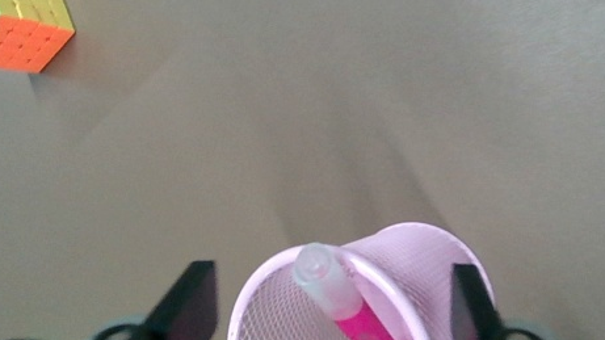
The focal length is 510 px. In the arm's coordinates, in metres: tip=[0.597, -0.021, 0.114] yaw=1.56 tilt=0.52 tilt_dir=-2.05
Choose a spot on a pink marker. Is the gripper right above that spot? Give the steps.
Pink marker: pixel (322, 276)
Spot straight below the gripper: (367, 288)
Offset right in the picture ≈ -0.006 m
Offset up in the picture ≈ 0.008 m
Picture right, in the arm's axes = (cos(yaw), sin(yaw)) = (cos(1.56), sin(1.56)) = (0.011, 1.000)
Picture up, in the arm's axes = (-sin(yaw), cos(yaw)) = (-1.000, 0.011)
Move = offset right · picture right + offset up · picture up = -0.006 · (0.011, 1.000) + 0.008 · (-1.000, 0.011) = (-0.008, -0.006) m
New position = tip + move = (0.597, -0.021) + (-0.008, -0.006) = (0.589, -0.027) m
Distance to move = √((-0.008)² + (-0.006)²) = 0.010 m
Lined up (within 0.02 m)? 0.010 < 0.02, so yes
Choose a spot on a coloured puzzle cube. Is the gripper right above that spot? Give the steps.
Coloured puzzle cube: pixel (7, 13)
Spot straight below the gripper: (367, 288)
Offset right in the picture ≈ -0.309 m
Offset up in the picture ≈ 0.166 m
Picture right, in the arm's axes = (cos(yaw), sin(yaw)) = (cos(1.56), sin(1.56)) = (0.011, 1.000)
Picture up, in the arm's axes = (-sin(yaw), cos(yaw)) = (-1.000, 0.011)
Move = offset right · picture right + offset up · picture up = -0.309 · (0.011, 1.000) + 0.166 · (-1.000, 0.011) = (-0.169, -0.307) m
New position = tip + move = (0.597, -0.021) + (-0.169, -0.307) = (0.428, -0.328) m
Distance to move = √((-0.169)² + (-0.307)²) = 0.350 m
Lined up (within 0.02 m)? 0.350 ≥ 0.02, so no
